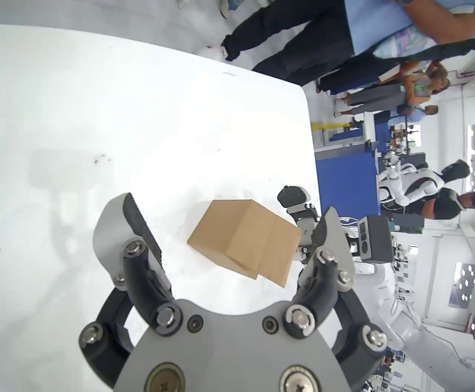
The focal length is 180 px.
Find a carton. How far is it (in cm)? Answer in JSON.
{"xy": [241, 238], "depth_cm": 21.3}
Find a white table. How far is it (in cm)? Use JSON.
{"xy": [111, 111], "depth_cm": 19.0}
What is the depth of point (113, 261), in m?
0.073
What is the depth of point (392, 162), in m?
1.851
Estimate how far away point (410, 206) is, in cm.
202.4
